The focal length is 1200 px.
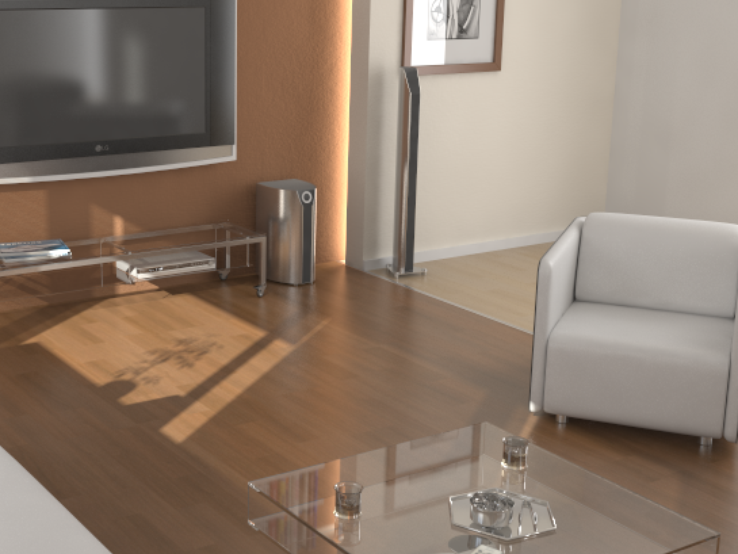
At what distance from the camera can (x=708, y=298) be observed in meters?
4.94

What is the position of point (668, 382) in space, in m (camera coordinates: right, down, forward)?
(1.08, 0.38, 4.49)

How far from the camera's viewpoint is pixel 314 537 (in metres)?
3.15

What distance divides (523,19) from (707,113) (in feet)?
4.01

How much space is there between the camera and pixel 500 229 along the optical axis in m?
7.53

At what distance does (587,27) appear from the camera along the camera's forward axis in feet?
24.9

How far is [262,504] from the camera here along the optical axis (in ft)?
11.0

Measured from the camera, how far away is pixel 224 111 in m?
6.33

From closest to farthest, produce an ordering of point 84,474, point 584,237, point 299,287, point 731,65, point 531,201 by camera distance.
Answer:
point 84,474 < point 584,237 < point 299,287 < point 731,65 < point 531,201

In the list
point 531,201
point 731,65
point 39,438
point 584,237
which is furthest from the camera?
point 531,201

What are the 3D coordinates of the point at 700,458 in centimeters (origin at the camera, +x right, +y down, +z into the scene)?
(120, 66, 449)

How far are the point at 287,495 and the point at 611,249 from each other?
7.32 feet

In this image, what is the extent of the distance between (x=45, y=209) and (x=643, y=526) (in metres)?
3.71

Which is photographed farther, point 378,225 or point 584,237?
point 378,225

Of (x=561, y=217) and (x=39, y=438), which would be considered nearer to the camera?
(x=39, y=438)

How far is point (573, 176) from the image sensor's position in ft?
25.6

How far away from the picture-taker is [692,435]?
4.54 metres

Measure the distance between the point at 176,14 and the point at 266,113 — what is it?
0.82 metres

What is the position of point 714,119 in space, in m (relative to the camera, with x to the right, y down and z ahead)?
(2.03, -0.93, 7.27)

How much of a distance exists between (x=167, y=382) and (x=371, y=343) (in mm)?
1068

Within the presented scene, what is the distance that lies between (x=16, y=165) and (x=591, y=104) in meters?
3.76

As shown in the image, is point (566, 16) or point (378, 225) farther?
point (566, 16)

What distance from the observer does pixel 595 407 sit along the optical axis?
4598 millimetres
